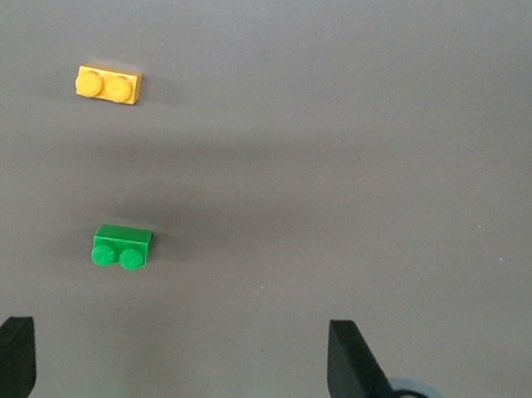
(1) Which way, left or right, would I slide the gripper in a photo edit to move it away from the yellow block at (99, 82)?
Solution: right
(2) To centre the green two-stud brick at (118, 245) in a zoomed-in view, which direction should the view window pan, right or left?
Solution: left
